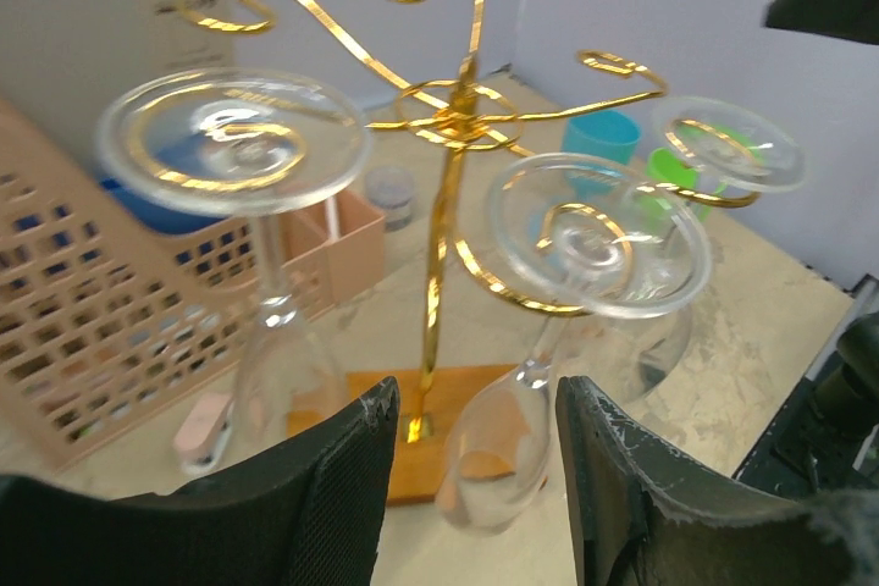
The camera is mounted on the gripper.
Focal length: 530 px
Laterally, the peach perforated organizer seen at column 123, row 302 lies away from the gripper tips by 26.4 centimetres to the left.
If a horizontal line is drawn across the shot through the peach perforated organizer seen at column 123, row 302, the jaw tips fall below it.
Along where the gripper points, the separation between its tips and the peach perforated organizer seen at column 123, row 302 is 15.8 centimetres.
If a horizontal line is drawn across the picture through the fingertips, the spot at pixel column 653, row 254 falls above it.
